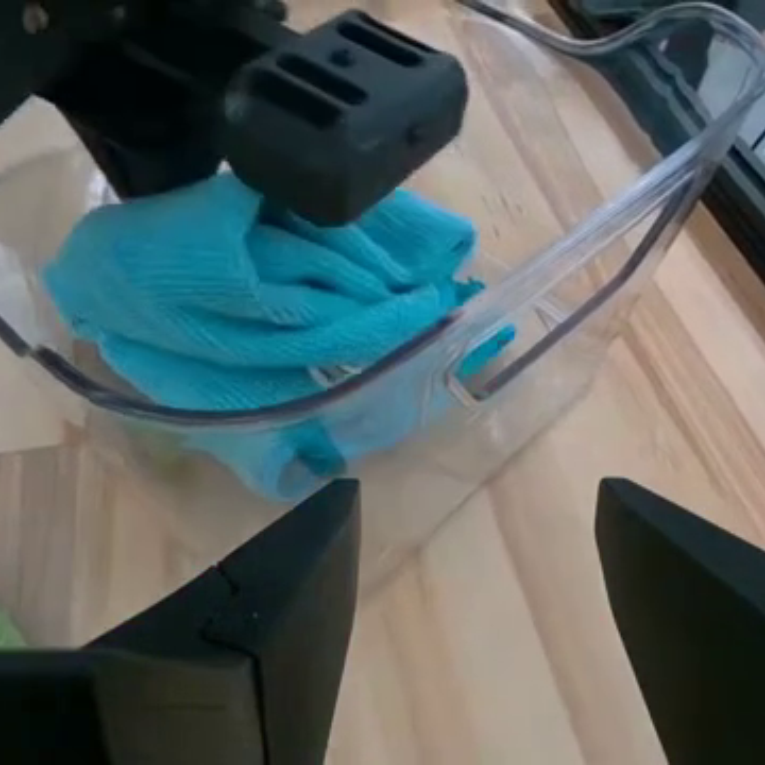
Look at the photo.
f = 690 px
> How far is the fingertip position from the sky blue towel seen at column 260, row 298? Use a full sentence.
From the end effector fingertips to the sky blue towel seen at column 260, row 298 it is 74 mm.
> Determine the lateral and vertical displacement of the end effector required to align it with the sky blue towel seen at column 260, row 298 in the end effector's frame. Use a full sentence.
The in-plane displacement from the gripper axis to the sky blue towel seen at column 260, row 298 amounts to 47 mm to the left and 20 mm up.
